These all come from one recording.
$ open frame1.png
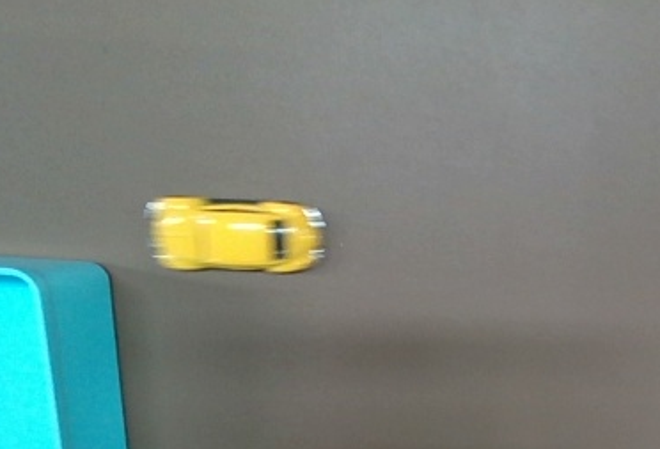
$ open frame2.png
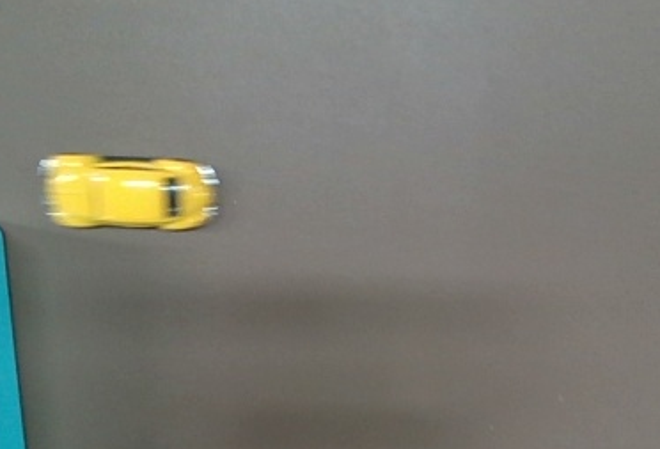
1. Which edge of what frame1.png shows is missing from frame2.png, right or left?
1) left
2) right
1
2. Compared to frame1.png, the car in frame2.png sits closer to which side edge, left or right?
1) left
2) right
1
